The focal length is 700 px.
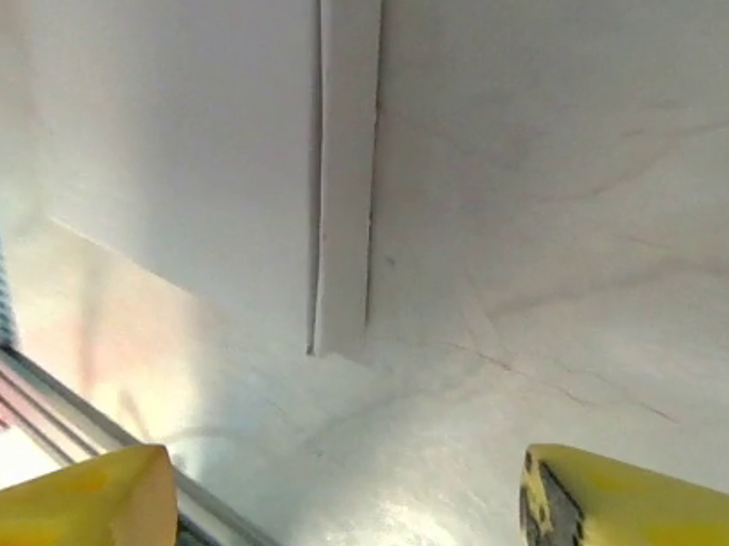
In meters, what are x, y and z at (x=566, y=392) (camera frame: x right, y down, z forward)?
(0.063, 0.037, 0.223)

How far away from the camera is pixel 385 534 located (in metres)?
0.303

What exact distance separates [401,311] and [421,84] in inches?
3.27

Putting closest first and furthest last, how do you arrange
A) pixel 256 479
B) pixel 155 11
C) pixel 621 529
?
1. pixel 621 529
2. pixel 155 11
3. pixel 256 479

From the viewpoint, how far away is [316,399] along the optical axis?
307 millimetres

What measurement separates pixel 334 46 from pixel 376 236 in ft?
0.233

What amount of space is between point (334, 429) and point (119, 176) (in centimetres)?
15.0

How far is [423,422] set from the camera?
10.56 inches

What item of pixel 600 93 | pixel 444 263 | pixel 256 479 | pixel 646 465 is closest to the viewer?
pixel 600 93

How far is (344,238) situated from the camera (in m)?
0.250

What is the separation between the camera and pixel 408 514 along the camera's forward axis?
11.42 inches

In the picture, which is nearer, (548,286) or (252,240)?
(548,286)

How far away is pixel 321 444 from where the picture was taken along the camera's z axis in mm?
314

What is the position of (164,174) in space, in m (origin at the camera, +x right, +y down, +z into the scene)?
(-0.084, -0.041, 0.286)

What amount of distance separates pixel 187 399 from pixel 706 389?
27.0 cm

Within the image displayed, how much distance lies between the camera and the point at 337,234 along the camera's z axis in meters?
0.248

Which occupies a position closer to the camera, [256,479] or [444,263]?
[444,263]

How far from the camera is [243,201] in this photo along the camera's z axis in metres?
0.256

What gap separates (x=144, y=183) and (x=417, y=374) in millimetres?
144

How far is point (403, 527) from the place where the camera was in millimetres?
295

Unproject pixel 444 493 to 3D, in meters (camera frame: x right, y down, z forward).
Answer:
(0.030, 0.083, 0.273)

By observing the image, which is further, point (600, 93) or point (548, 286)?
point (548, 286)

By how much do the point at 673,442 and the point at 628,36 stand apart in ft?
0.374
